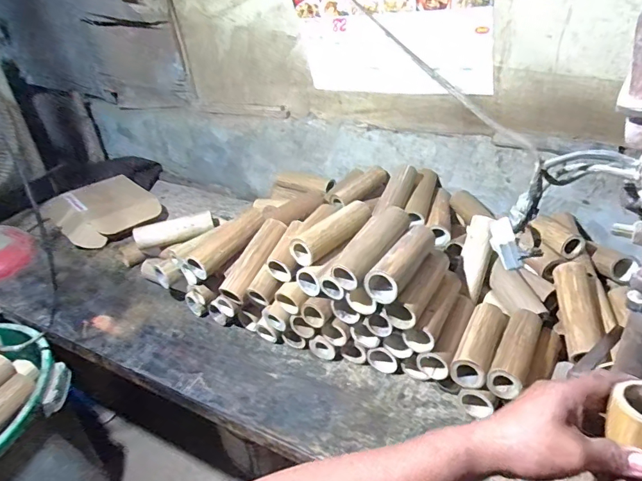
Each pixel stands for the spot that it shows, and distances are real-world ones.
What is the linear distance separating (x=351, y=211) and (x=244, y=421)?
416 mm

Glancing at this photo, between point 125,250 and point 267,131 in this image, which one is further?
point 267,131

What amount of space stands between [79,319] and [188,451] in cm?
56.4

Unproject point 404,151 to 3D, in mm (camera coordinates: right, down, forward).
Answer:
(215, -229, 1125)

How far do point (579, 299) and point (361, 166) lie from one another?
0.599 meters

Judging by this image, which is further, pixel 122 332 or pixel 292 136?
pixel 292 136

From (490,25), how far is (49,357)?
1.123m

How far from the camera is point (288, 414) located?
73.9cm

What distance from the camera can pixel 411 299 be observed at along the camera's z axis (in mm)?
693

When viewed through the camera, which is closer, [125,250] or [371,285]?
[371,285]

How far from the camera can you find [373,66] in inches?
41.40

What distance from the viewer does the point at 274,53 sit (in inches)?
48.63

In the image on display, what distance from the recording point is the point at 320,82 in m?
1.210

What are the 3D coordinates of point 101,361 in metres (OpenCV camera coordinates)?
(-0.458, 0.253, 0.931)

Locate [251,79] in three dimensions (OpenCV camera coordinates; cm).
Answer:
(-21.5, -49.7, 134.9)

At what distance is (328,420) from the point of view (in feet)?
2.362

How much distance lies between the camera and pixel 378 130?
115.4 centimetres

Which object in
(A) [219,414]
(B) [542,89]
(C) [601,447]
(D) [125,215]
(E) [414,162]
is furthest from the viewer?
(D) [125,215]

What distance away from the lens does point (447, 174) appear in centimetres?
107.5

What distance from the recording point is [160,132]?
152.1 cm

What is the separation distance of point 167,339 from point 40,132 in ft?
2.638

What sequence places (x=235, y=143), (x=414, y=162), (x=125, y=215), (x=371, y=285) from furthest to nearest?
(x=235, y=143) → (x=125, y=215) → (x=414, y=162) → (x=371, y=285)

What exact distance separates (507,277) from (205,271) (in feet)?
1.943
